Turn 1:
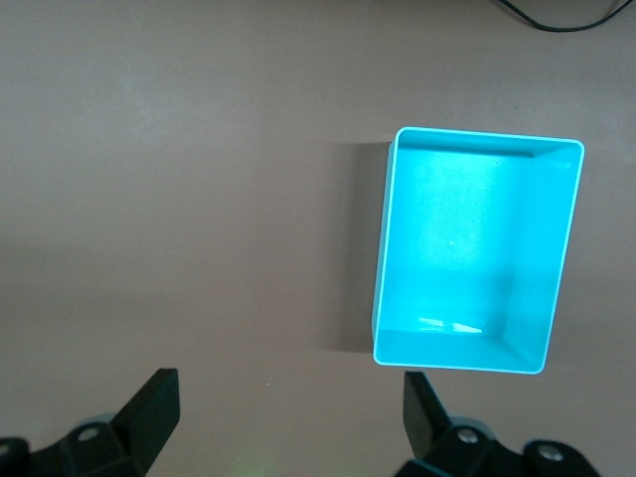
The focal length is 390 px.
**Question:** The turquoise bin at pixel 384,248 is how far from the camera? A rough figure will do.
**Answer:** Around 545 mm

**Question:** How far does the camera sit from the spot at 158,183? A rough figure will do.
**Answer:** Around 595 mm

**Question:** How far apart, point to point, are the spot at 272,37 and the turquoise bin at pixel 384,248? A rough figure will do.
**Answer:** Around 348 mm

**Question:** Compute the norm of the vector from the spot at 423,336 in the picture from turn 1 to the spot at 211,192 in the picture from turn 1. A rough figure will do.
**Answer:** Around 411 mm

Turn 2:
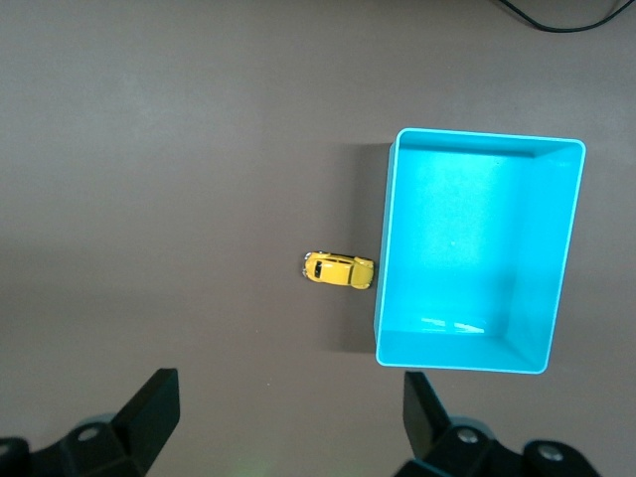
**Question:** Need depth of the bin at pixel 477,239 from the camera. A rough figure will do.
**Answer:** Around 613 mm

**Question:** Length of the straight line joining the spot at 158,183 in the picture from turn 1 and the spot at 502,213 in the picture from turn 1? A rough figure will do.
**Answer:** Around 541 mm

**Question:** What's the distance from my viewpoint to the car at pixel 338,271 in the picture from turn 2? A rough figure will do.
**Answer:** Around 584 mm

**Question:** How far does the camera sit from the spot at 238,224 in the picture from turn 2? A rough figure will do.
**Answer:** Around 608 mm

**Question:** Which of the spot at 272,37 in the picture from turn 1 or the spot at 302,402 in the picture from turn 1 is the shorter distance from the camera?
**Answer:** The spot at 272,37 in the picture from turn 1

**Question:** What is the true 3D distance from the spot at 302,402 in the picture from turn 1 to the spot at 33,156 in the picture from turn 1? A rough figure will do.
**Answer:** Around 586 mm

